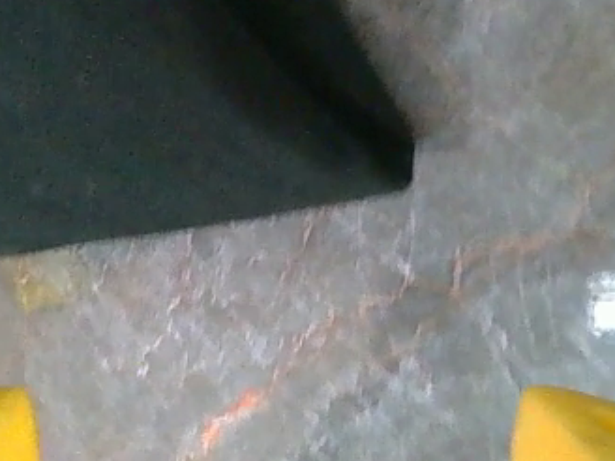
<question>What's the depth to the spot at pixel (614, 392)? Use mm. Roughly is fine. Return JSON.</question>
<answer>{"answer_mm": 115}</answer>
<question>Based on this photo, what's the distance between the spot at pixel (420, 207) and the spot at pixel (544, 2)? Use mm. Roughly is fine. Return JSON.</question>
<answer>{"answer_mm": 42}</answer>
<question>What is the depth value of the spot at pixel (544, 2)? Use mm. Roughly is fine. Return JSON.</question>
<answer>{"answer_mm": 90}</answer>
<question>What distance separates the spot at pixel (614, 392) from the spot at pixel (589, 298)? Use mm. Roughly is fine. Return JSON.</question>
<answer>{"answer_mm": 16}</answer>
<question>Estimate how far from the lens the spot at pixel (589, 298) is. Use mm. Roughly is fine. Return JSON.</question>
<answer>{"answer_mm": 109}</answer>
<question>Say the depth of the spot at pixel (420, 207). Use mm. Roughly is fine. Return JSON.</question>
<answer>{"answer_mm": 122}</answer>
<question>The spot at pixel (402, 118) closer than 70 mm to the lens? Return JSON.</question>
<answer>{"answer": false}</answer>
